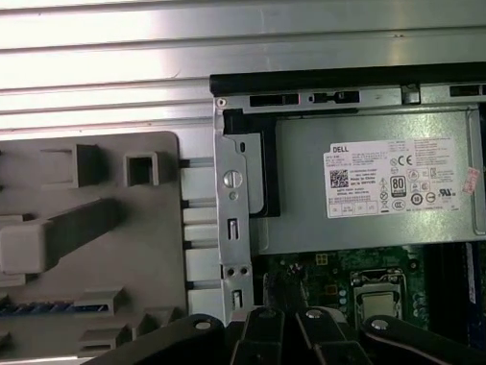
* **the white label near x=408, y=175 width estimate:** 4.2 centimetres
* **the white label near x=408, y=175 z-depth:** 21.8 centimetres
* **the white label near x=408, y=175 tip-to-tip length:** 7.6 centimetres
